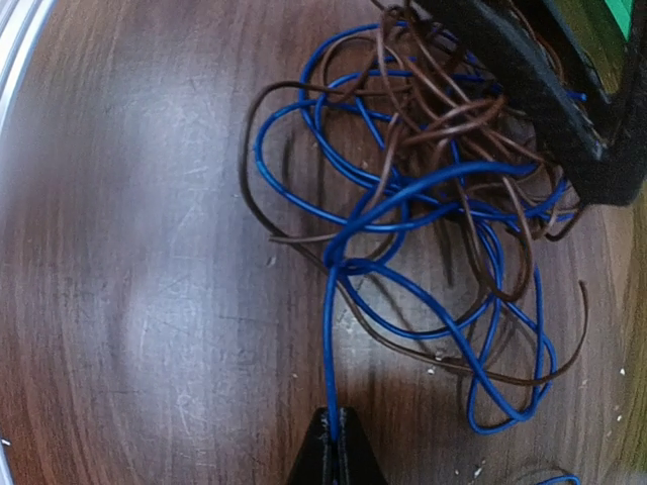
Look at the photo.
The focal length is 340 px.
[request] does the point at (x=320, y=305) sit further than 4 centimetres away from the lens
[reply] yes
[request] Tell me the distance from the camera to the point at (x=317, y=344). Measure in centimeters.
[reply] 9.9
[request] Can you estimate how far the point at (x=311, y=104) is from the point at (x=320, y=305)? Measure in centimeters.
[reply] 6.4
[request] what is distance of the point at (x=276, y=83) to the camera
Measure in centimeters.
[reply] 10.8
